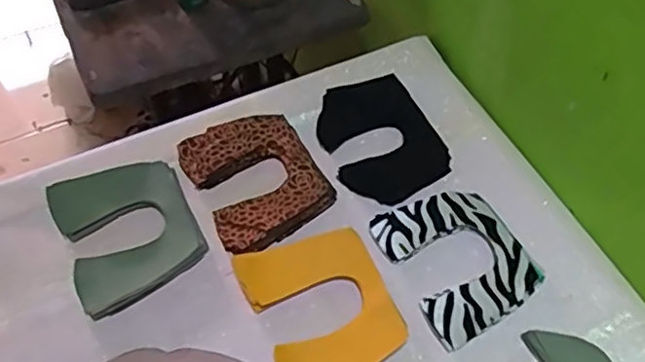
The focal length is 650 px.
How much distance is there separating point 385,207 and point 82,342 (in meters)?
0.33

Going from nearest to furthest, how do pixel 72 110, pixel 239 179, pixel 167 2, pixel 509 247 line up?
pixel 509 247, pixel 239 179, pixel 167 2, pixel 72 110

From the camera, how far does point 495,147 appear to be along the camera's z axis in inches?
30.67

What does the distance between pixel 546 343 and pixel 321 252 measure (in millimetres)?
232

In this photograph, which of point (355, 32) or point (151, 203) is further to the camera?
point (355, 32)

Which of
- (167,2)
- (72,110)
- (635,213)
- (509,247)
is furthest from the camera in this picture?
(72,110)

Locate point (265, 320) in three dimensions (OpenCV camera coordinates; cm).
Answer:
(-5.5, 13.5, 62.8)

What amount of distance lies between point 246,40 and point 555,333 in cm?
52.5

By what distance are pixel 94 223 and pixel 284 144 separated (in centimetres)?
22.0

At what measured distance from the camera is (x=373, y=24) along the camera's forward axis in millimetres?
932

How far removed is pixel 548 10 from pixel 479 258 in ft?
0.83

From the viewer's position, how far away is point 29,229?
27.50 inches

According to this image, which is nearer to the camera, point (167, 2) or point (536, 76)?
point (536, 76)

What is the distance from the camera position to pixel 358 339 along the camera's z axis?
0.60 meters

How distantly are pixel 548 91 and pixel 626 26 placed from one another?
0.12 meters

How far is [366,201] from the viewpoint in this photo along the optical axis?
0.72 meters

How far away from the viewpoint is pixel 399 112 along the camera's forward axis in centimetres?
76.6

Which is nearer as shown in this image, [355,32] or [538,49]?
[538,49]

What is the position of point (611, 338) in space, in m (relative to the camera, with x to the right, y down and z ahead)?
(0.275, 0.150, 0.621)

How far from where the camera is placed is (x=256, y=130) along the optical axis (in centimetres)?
74.1

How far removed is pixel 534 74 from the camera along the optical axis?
68.5 cm

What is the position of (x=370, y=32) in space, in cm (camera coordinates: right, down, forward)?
(6.9, -21.2, 93.2)

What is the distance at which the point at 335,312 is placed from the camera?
0.62 metres
